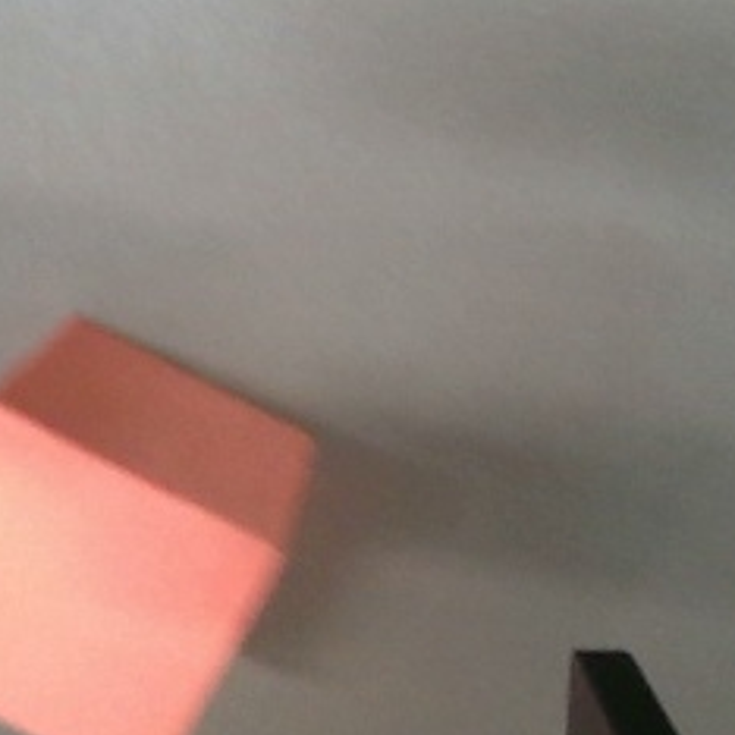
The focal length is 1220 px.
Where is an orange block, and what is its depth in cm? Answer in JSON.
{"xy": [95, 554], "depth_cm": 22.6}
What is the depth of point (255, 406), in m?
0.277
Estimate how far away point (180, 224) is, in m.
0.271
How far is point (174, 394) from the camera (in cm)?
26.4
